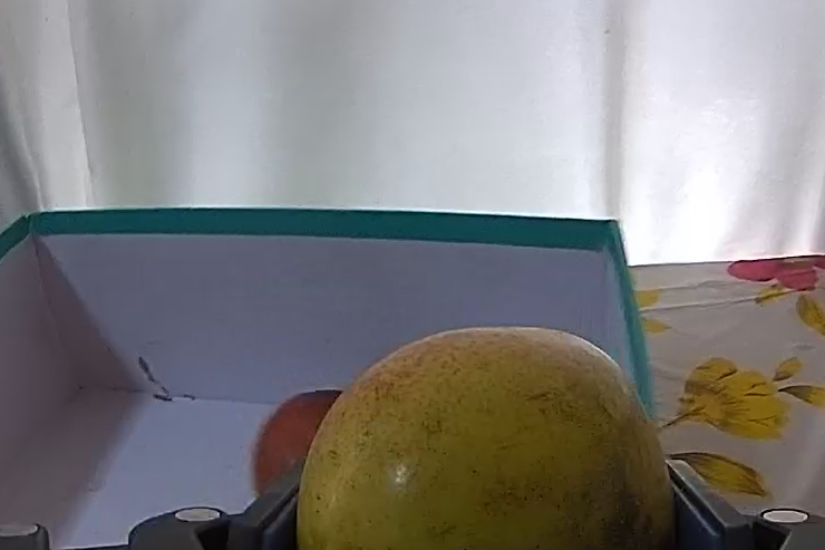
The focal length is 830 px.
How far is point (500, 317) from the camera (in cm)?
37.0
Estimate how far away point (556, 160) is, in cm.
49.7
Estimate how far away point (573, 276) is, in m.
0.35
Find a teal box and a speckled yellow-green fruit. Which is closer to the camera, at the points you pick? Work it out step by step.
Teal box: pixel (88, 380), depth ≈ 41.8 cm
Speckled yellow-green fruit: pixel (485, 505), depth ≈ 9.6 cm
Compare the depths: 9.6 < 41.8
Closer to the camera: speckled yellow-green fruit
